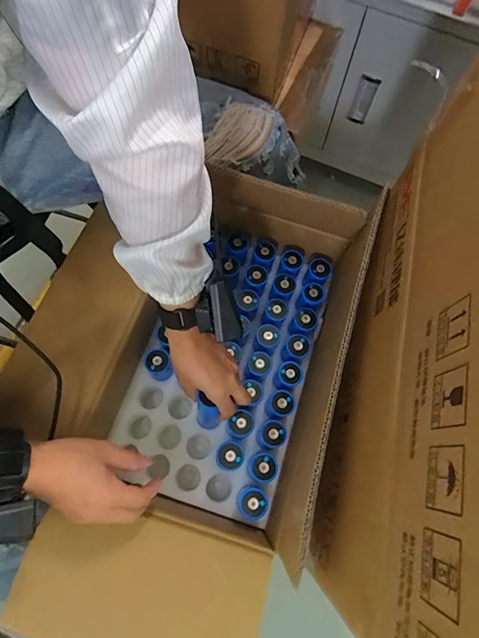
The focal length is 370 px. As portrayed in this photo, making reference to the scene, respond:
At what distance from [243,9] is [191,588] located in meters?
0.70

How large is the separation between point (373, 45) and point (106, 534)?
95.9cm

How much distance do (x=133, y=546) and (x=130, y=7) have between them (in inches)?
19.41

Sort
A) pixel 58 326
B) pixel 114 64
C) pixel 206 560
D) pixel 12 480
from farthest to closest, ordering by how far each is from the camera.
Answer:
pixel 58 326 > pixel 206 560 > pixel 12 480 > pixel 114 64

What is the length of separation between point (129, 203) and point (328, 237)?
0.41 m

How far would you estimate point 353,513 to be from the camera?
333mm

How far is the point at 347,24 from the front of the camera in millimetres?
745

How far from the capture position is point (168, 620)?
0.38 m

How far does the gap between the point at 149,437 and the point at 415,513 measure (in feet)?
1.48

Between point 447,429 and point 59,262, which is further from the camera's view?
point 59,262

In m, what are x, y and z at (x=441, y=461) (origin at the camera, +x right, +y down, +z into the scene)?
(0.114, 0.081, 0.206)

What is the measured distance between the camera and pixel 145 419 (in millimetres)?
672

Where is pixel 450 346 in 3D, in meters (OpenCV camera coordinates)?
(0.132, 0.017, 0.230)

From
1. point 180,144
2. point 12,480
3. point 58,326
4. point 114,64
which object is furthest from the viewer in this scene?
point 58,326

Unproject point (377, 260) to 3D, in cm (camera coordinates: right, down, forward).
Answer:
(16.9, -7.1, 45.2)

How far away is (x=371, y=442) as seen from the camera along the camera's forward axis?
337mm

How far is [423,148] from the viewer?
0.39 m

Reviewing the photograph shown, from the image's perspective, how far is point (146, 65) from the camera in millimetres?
250

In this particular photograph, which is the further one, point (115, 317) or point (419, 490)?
point (115, 317)

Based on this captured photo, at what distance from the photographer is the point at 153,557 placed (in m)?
0.41

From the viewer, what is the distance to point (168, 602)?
38.6 centimetres

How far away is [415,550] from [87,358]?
440mm

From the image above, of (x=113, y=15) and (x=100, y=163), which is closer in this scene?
(x=113, y=15)
